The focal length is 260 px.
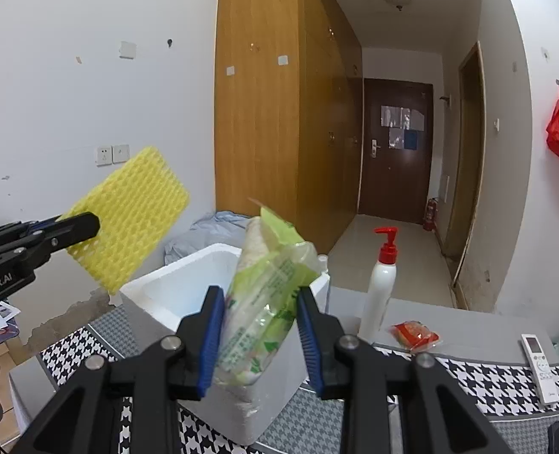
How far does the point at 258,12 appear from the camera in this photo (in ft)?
3.98

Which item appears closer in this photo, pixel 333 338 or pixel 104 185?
pixel 333 338

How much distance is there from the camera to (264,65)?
4.359 ft

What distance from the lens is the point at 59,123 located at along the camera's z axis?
0.71 m

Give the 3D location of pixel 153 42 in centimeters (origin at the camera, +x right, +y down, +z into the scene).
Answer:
(-63.7, -97.4, 100.0)

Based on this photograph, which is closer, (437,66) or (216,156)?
(216,156)

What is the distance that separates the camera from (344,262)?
236.9 cm

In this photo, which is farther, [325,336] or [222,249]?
[222,249]

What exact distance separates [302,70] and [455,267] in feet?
7.16

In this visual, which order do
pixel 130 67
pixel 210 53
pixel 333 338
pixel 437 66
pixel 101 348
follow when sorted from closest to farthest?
1. pixel 333 338
2. pixel 101 348
3. pixel 130 67
4. pixel 210 53
5. pixel 437 66

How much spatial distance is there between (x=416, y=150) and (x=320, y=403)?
3770 millimetres

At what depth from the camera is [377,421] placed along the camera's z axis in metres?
0.05

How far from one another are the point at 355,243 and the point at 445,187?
1443 mm

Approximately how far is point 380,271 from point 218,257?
23.6 cm

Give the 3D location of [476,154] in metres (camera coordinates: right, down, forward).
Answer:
(1.985, -0.713, 1.987)

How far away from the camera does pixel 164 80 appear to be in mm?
1147

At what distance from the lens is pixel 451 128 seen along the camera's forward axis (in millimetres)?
2509

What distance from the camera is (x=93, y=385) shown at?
50 mm

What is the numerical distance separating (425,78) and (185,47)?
3.30 metres

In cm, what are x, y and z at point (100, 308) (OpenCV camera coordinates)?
(-87.9, 41.1, 102.9)

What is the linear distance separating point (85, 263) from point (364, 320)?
1.249 feet

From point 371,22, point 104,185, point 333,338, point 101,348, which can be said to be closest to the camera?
point 333,338

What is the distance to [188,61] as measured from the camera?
4.100 ft
